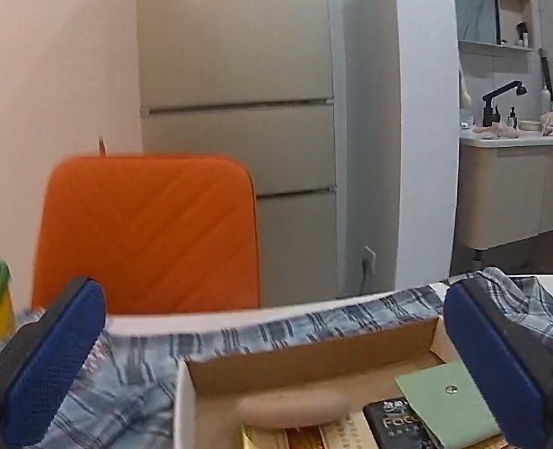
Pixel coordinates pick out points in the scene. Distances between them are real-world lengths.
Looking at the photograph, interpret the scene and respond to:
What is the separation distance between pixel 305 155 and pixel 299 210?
0.15 meters

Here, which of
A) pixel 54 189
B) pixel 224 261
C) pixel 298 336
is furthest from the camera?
pixel 54 189

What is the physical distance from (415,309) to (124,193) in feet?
1.37

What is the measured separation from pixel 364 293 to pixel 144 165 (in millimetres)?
1272

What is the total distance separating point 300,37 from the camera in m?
0.99

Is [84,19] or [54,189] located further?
[84,19]

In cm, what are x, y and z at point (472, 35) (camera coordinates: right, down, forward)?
(95.6, -87.7, 161.6)

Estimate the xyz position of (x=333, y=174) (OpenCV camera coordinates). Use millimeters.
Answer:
(162, -141, 1125)

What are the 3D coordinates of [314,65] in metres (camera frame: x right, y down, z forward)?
(0.104, -0.426, 1.025)

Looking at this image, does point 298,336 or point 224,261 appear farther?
point 224,261

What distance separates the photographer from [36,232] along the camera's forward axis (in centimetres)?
147.4

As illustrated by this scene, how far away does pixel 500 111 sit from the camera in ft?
5.66

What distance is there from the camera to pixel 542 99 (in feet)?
5.56

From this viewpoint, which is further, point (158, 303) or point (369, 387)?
point (158, 303)

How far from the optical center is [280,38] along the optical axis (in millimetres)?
984

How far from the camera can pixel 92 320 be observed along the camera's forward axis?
0.10 meters

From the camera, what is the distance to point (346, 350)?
348mm

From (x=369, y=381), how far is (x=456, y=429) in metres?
0.11

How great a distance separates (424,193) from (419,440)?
115.1 centimetres

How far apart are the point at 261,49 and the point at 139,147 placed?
71.1 centimetres

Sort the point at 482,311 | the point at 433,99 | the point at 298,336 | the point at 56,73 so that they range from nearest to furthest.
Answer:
the point at 482,311
the point at 298,336
the point at 433,99
the point at 56,73

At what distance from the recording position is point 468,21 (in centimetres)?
159.6

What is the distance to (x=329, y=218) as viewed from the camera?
1158 mm
